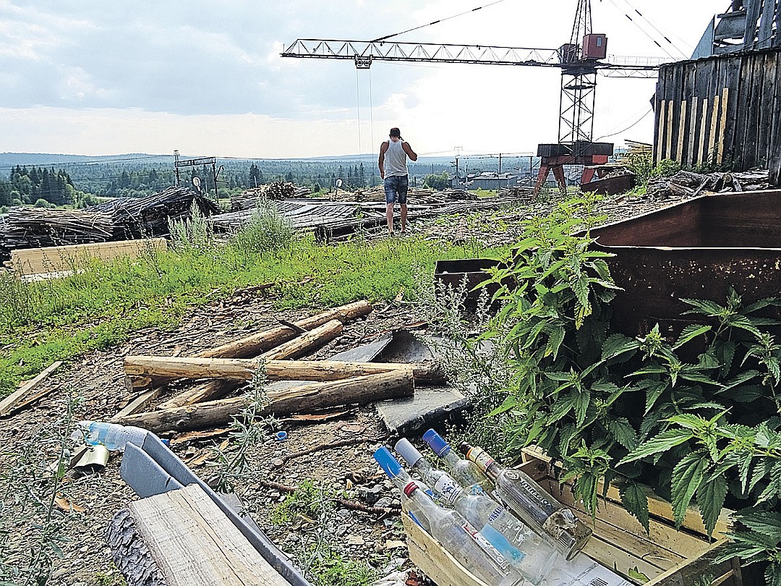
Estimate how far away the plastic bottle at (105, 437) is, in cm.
277.3
